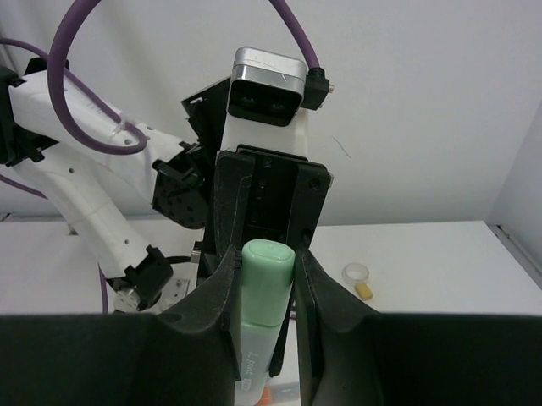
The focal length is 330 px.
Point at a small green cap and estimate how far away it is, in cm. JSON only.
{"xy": [268, 260], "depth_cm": 12.6}
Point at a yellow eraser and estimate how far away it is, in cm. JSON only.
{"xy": [364, 291], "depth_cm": 62.8}
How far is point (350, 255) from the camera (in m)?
0.721
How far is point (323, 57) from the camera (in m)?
0.669
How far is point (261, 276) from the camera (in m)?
0.128
